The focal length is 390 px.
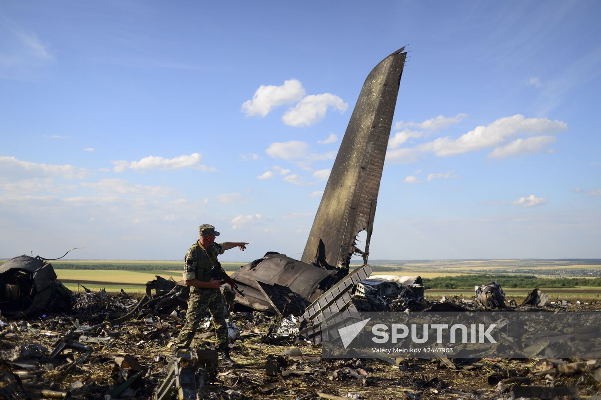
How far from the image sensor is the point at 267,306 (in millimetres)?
10781

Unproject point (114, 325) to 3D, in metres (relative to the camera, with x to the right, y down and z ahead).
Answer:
(-4.63, 3.14, 9.79)

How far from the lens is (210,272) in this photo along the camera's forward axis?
712cm

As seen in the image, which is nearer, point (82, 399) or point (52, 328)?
point (82, 399)

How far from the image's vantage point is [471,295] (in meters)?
18.3

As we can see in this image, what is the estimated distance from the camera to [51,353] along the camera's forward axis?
22.1 feet

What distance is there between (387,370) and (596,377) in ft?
9.15

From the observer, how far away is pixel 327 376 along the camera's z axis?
590 cm

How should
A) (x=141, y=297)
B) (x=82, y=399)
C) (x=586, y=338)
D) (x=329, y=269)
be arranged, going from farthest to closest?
(x=141, y=297), (x=329, y=269), (x=586, y=338), (x=82, y=399)

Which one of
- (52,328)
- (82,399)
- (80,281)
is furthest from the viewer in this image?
(80,281)

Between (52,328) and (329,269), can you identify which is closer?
(52,328)

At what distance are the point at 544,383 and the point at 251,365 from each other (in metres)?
4.33

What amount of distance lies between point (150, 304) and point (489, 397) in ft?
30.1

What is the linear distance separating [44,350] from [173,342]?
7.28 ft

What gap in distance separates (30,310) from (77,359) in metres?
5.43

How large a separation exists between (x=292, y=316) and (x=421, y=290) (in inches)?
215

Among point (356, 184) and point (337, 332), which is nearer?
point (337, 332)

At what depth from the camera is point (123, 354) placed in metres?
7.02

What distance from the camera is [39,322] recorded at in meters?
10.1

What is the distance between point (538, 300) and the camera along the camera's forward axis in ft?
48.8

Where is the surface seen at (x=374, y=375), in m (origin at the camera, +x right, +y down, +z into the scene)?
(1.16, 2.73, 6.10)

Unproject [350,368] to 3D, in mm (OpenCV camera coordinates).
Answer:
(779, 2656, 6172)

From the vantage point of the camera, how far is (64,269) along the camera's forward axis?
2837 inches
